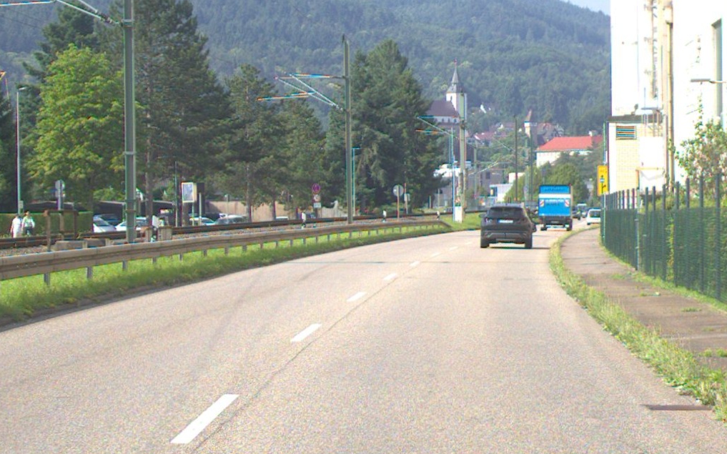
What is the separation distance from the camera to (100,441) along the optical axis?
51.7 feet

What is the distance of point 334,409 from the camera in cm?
1848

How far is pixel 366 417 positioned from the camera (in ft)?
58.3

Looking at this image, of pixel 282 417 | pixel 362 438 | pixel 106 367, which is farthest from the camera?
pixel 106 367

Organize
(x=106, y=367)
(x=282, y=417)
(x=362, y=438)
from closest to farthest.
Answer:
(x=362, y=438) → (x=282, y=417) → (x=106, y=367)

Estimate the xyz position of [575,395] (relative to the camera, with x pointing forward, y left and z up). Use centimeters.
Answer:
(2016, -175, -138)

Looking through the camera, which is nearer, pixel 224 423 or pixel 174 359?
pixel 224 423

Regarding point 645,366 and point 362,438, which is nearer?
point 362,438

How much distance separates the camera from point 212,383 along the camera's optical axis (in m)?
20.9

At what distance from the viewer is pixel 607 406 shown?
19.0 metres

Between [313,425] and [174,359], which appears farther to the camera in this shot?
[174,359]

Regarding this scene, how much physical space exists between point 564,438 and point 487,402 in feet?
10.7

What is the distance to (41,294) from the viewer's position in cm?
3289

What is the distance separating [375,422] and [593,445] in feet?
6.78

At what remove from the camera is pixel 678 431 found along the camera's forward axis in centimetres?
1691

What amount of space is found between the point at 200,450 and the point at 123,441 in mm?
719

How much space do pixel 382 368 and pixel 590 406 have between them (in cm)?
438

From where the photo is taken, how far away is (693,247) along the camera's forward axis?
4286 centimetres

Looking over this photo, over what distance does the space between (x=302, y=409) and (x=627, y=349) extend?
8.51 m

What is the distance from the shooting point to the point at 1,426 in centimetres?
1671

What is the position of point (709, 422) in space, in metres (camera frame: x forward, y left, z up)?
(17.53, -2.49, -1.40)

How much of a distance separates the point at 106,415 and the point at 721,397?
5.06 meters

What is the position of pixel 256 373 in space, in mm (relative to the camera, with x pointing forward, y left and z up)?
(22058, 965, -1310)
